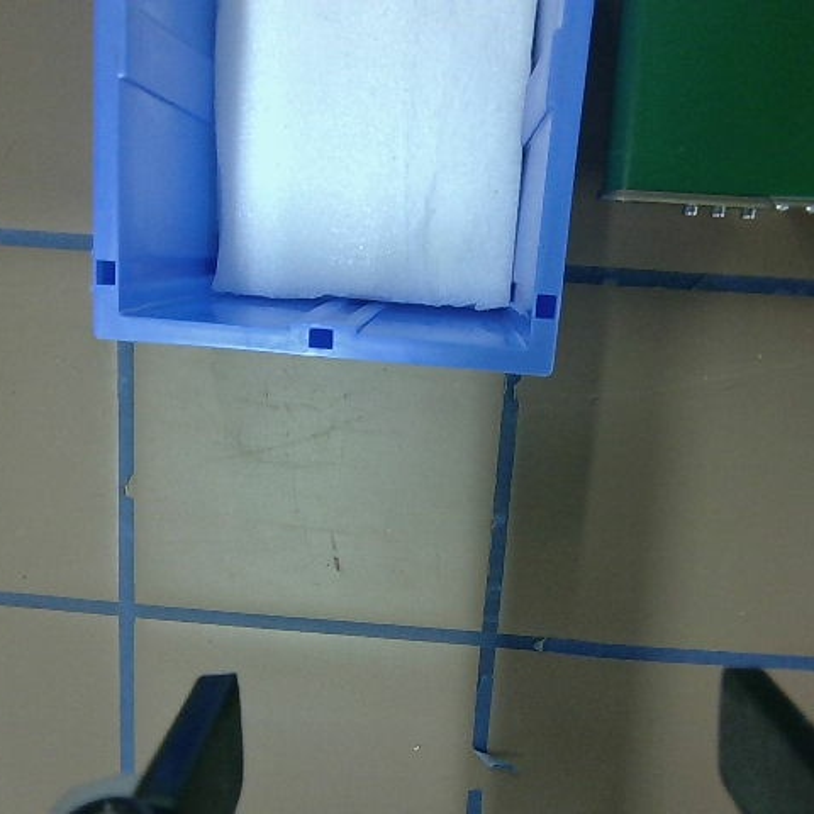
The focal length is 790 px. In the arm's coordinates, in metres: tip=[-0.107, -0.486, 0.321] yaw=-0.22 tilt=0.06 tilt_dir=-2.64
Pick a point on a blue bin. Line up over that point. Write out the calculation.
Blue bin: pixel (155, 246)
Spot straight below the gripper: (459, 422)
Offset right in the image ≈ -0.143 m
Offset up in the image ≈ 0.105 m
Image right, in the arm's axes = (cos(yaw), sin(yaw)) = (cos(-0.22), sin(-0.22)) = (0.976, -0.218)
Image up, in the arm's axes = (-sin(yaw), cos(yaw)) = (0.218, 0.976)
Move = offset right × image right + offset up × image up = -0.143 × (0.976, -0.218) + 0.105 × (0.218, 0.976) = (-0.117, 0.134) m
Target = tip + move = (-0.107, -0.486) + (-0.117, 0.134) = (-0.224, -0.352) m
Distance to move = √((-0.117)² + 0.134²) = 0.178 m
Lined up already (within 0.02 m)? 0.178 ≥ 0.02, so no
